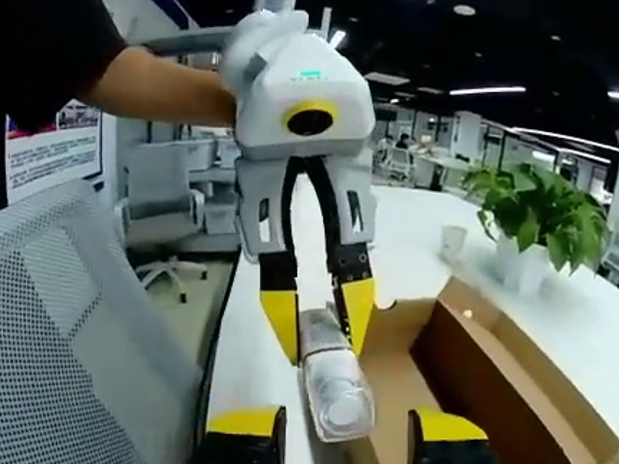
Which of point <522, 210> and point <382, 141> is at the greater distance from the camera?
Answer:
point <382, 141>
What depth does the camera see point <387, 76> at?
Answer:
approx. 5.44 metres
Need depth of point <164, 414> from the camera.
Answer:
approx. 0.24 metres
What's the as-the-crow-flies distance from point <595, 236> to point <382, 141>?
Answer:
approx. 6.40 metres
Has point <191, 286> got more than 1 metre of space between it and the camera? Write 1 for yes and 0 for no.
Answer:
1
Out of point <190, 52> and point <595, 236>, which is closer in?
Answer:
point <595, 236>
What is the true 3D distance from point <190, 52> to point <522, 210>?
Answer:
approx. 2.70 metres
